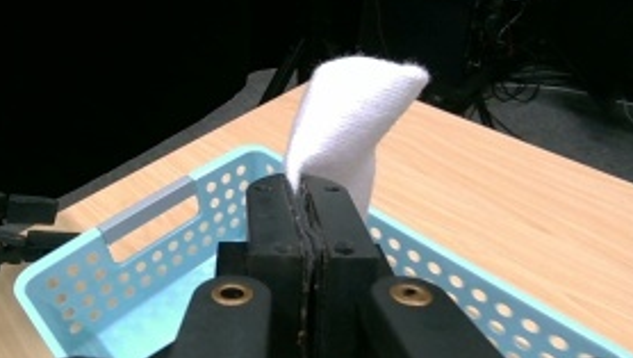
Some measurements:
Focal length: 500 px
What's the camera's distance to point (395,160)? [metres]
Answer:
0.523 metres.
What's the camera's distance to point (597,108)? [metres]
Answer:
1.816 metres.
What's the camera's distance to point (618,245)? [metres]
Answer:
0.435 metres.
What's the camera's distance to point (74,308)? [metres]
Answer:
0.321 metres.
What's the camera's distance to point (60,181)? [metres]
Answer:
1.235 metres.
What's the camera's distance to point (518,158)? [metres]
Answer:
0.526 metres.
